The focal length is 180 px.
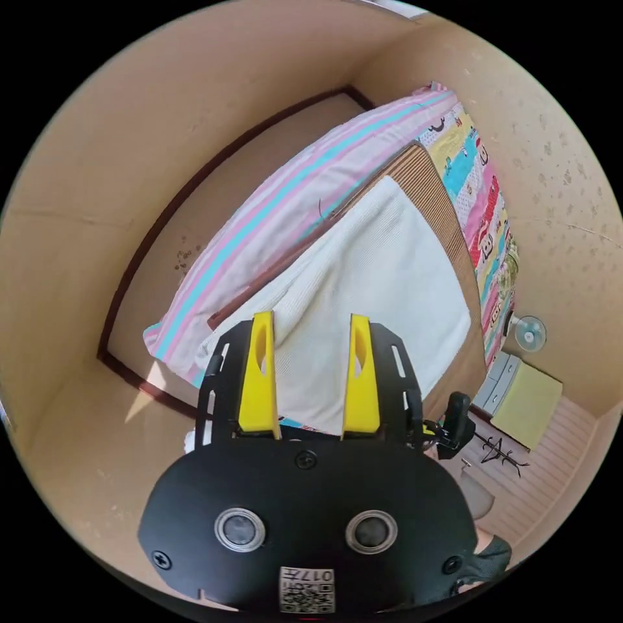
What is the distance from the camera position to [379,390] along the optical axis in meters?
0.07

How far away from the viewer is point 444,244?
1.539 ft

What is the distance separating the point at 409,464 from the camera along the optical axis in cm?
4.3

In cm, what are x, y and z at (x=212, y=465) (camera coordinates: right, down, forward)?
(-3.2, 4.6, 4.1)

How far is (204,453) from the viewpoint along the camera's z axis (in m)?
0.04

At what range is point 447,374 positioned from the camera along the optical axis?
0.77m

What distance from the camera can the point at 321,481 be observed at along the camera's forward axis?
0.04m

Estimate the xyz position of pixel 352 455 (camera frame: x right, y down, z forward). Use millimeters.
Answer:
(12, 42, 46)

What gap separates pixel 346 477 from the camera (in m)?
0.04

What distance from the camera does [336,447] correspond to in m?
0.05

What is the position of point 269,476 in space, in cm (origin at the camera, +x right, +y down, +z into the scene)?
(-1.3, 4.6, 4.1)

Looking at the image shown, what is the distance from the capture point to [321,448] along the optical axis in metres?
0.05
